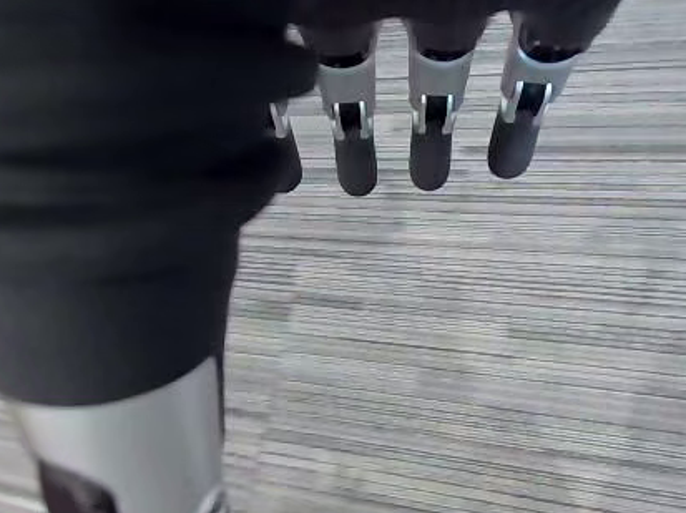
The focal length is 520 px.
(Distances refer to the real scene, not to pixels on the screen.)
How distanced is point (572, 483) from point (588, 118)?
0.36 m

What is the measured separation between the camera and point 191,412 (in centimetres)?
6.4

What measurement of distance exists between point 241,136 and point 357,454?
1.572ft

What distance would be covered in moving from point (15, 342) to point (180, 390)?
0.055ft

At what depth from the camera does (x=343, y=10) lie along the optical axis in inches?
2.85

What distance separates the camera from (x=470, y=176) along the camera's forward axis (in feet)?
1.83

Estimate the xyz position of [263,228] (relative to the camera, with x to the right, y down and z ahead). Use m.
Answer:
(-0.091, -0.032, 0.612)

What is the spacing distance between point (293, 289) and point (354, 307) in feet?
0.24

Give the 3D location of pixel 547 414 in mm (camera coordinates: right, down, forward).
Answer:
(183, 142, 455)

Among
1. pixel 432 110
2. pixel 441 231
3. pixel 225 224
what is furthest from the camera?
pixel 441 231

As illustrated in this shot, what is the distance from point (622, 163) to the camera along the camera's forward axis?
1.683ft

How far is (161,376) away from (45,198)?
22 millimetres

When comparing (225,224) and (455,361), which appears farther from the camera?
(455,361)

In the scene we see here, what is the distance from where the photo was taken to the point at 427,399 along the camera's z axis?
490 mm

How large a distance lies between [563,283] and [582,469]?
168mm

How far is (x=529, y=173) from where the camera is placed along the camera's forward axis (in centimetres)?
54.0

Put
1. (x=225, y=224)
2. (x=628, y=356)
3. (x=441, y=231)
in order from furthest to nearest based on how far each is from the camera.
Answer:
(x=441, y=231) > (x=628, y=356) > (x=225, y=224)

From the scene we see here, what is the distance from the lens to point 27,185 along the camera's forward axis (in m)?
0.05

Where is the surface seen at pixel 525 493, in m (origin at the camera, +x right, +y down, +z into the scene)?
(0.159, 0.207, 0.439)

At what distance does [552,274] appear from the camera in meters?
0.50

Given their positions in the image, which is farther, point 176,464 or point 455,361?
point 455,361

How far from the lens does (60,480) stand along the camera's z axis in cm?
6.1
